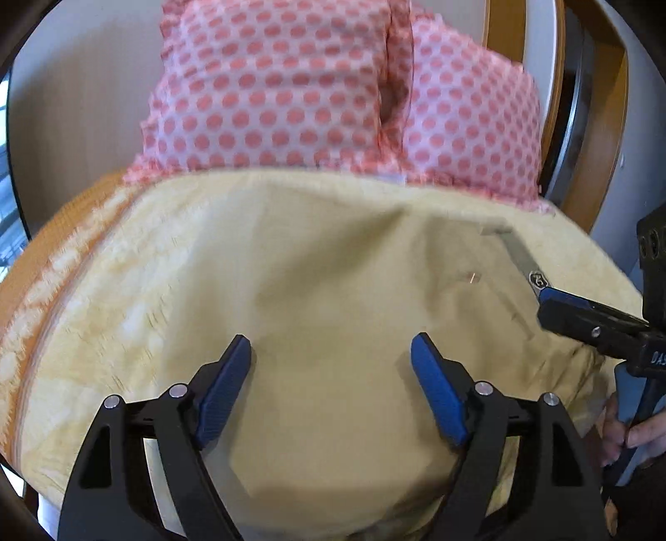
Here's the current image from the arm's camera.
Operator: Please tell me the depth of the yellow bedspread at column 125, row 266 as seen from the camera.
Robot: 7.1 in.
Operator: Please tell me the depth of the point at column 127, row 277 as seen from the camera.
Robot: 6.8 in.
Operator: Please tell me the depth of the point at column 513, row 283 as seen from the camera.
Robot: 7.6 in.
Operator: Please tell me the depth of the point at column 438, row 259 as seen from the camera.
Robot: 8.0 in.
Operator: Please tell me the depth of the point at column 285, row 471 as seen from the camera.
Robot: 3.4 in.
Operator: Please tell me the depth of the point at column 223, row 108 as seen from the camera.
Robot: 12.9 in.
